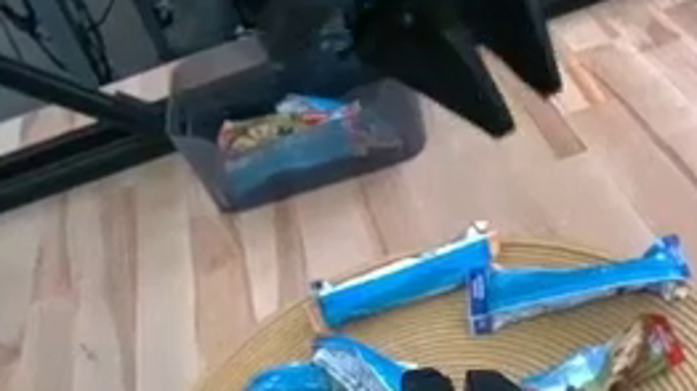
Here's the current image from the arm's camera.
Depth to the surface at 293,171, please.
=> 26.8 in
What's the depth of the surface at 251,81 in this frame?
=> 30.2 in
What is the distance between the camera and the surface at 115,371?
=> 23.1 in
I want to know how far the surface at 339,171 is from the camera.
=> 26.9 in
Depth reading at the surface at 669,243?
=> 19.3 in
What distance separates the surface at 78,376 from the camera?
=> 23.5 in
Along the viewing direction, how far away is the surface at 312,376?
=> 19.4 in
Could you work out the distance between the surface at 115,371 and the surface at 339,171?
=> 8.9 in
